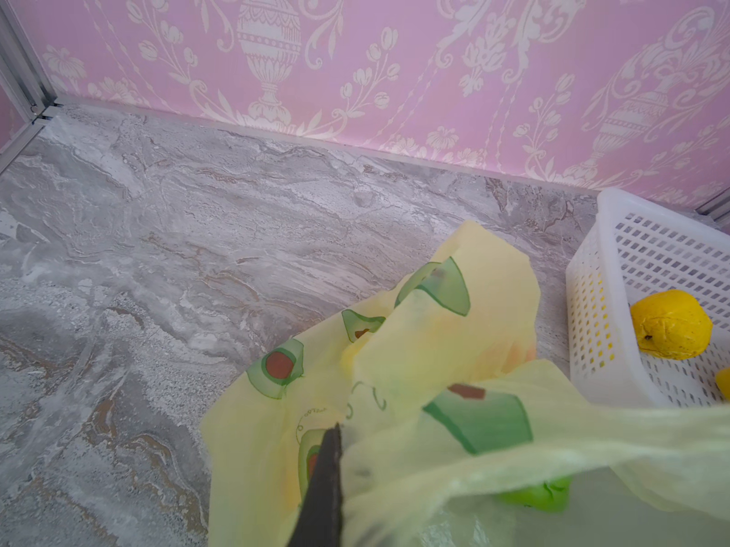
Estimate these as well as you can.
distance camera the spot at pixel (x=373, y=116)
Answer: 47.4 centimeters.
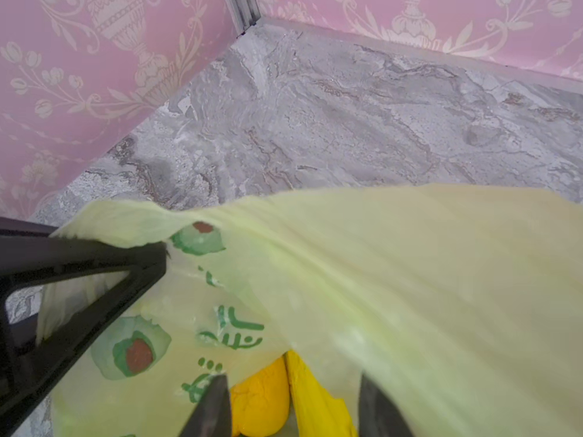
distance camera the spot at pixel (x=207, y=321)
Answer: 18.2 centimeters.
